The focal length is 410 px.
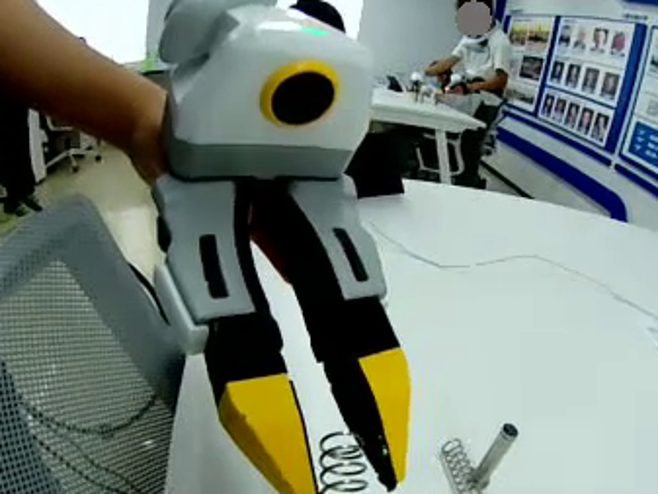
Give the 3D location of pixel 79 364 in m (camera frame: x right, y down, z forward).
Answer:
(-0.173, 0.070, 0.238)

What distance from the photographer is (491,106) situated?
2.434 meters

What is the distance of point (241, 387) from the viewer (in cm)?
11.9

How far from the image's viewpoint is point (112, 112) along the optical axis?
22.1 cm

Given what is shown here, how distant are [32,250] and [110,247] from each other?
0.071 metres

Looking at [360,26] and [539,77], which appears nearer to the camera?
[539,77]

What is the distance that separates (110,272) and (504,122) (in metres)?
4.386

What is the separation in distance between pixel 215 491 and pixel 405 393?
0.163 meters

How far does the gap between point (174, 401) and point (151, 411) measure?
0.104ft

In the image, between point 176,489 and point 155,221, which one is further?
point 155,221

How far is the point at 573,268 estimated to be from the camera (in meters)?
0.578

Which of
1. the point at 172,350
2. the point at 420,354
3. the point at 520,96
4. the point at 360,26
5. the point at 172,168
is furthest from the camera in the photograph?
the point at 360,26

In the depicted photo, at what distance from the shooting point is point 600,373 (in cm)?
35.3

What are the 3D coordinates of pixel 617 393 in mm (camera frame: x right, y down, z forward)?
(300, 134, 329)

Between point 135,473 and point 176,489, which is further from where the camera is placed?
point 135,473

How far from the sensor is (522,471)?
0.804ft

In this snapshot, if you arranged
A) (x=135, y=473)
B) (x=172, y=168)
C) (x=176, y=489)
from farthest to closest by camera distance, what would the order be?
(x=135, y=473) > (x=176, y=489) > (x=172, y=168)

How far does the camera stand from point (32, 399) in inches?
7.48

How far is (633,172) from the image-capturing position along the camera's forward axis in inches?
87.10

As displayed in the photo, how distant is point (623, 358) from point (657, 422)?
0.331 ft

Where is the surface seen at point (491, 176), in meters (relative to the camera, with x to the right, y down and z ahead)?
(1.727, -0.830, 4.218)

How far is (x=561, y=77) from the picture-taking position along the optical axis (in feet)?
9.650

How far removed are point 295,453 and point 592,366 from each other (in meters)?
0.391
